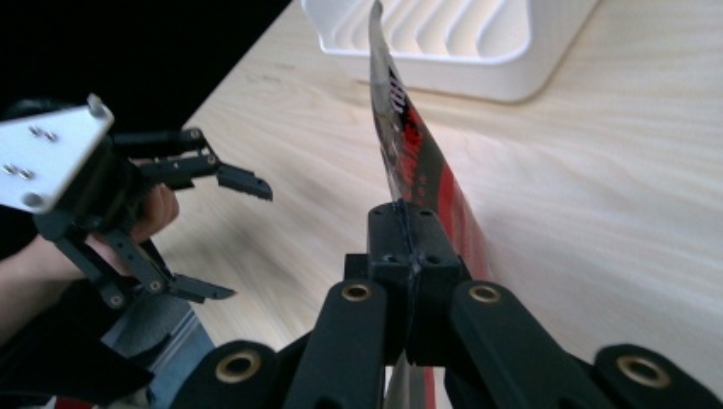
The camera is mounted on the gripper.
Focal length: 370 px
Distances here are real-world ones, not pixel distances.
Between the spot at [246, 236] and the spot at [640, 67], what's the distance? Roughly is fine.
I get 35 centimetres.
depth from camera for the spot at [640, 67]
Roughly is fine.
About 24 centimetres.
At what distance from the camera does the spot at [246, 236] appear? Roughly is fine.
I'd say 37 centimetres.
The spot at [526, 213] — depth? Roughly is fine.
Close to 23 centimetres.
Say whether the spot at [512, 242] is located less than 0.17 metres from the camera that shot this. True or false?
False
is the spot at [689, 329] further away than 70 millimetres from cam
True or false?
True
